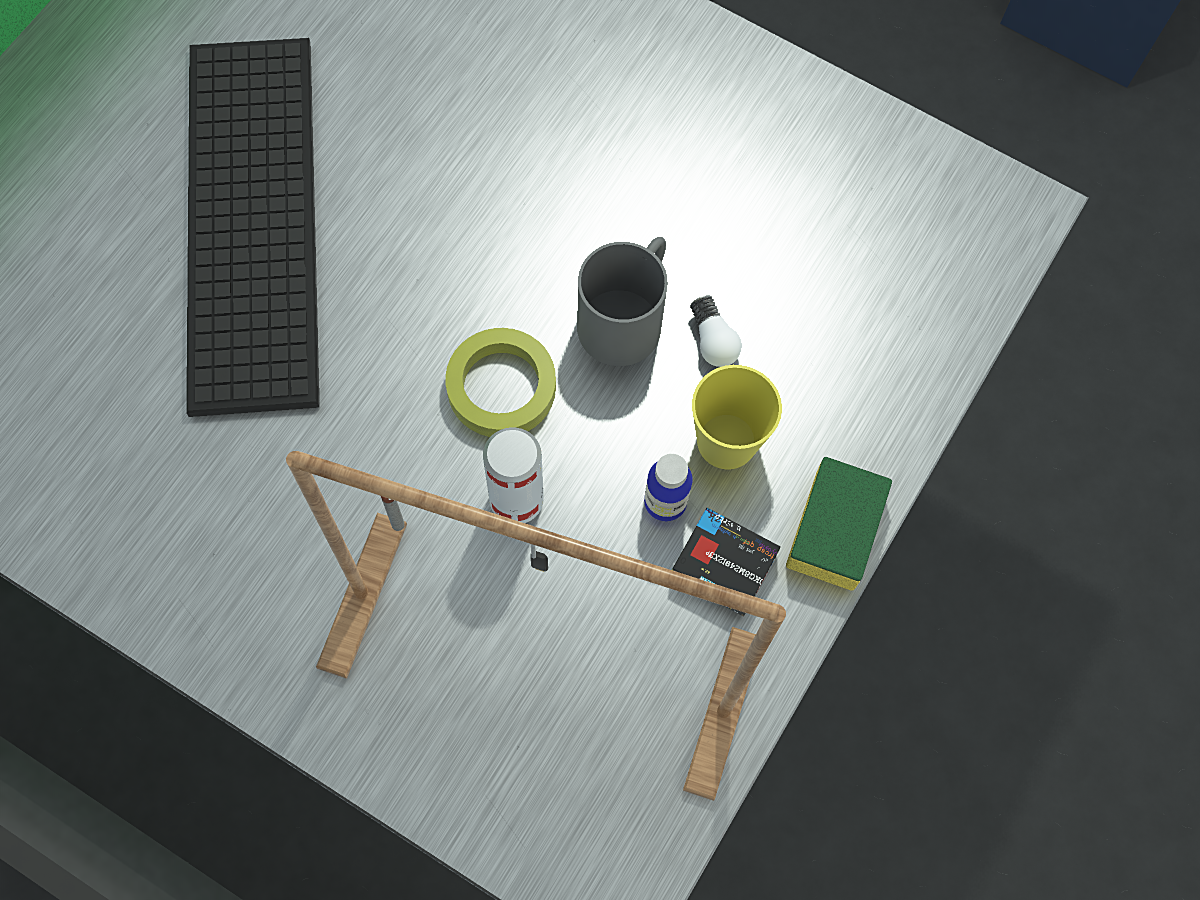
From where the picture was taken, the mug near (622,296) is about 1.54 m away.
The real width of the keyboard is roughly 0.13 m.
